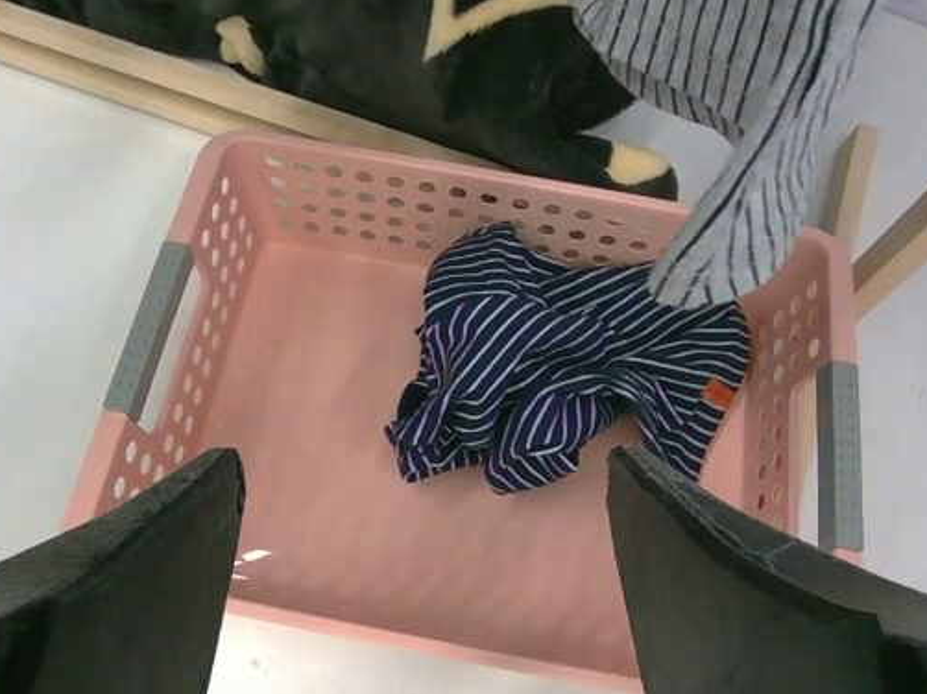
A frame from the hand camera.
Operator: how much left or right till im lined up with the plush blanket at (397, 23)
(Unit: centimetres)
Robot: Just about 1.3 cm left.
Operator: sideways move needed to align with the pink basket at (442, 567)? (Unit: centimetres)
Robot: 0.7 cm right or so.
Operator: which way to nudge the arm for the navy striped underwear at (556, 351), left or right
Robot: It's right for the navy striped underwear at (556, 351).
Operator: What's the forward offset of the navy striped underwear at (556, 351) from the fingertips along the tool axis? (Unit: centimetres)
Robot: Looks like 13.9 cm.
Operator: How much approach distance remains between the fingertips and the pink basket? (Unit: centimetres)
Robot: 8.3 cm forward.
